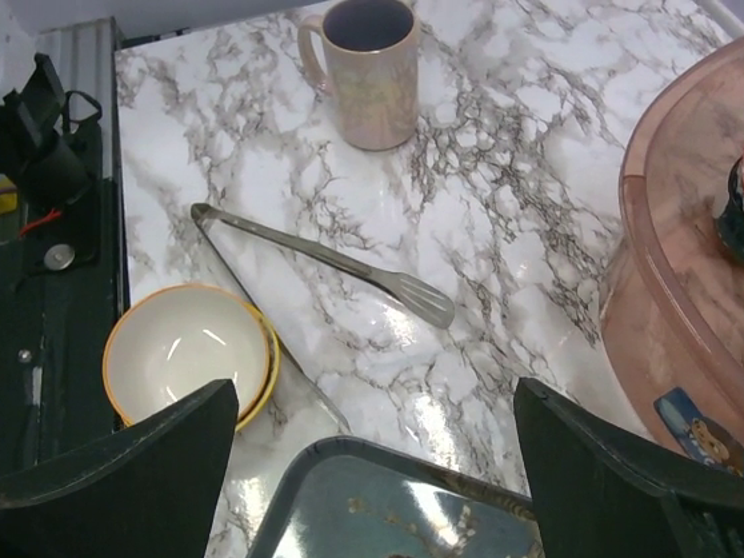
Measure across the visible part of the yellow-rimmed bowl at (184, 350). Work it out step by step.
Real span ≈ 11.9 cm
Edge pixels: (103, 352), (279, 359)
Apparent span = √((279 - 103)² + (359 - 352)²) = 176 px
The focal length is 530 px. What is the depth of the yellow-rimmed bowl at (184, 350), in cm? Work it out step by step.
Distance from the camera = focal length × real span / apparent span = 530 × 11.9 / 176 = 35.8 cm
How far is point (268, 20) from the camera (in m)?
0.659
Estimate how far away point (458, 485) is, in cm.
37.9
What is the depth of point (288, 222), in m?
0.509
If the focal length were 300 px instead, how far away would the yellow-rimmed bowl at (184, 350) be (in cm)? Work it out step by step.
Distance from the camera = focal length × real span / apparent span = 300 × 11.9 / 176 = 20.3 cm
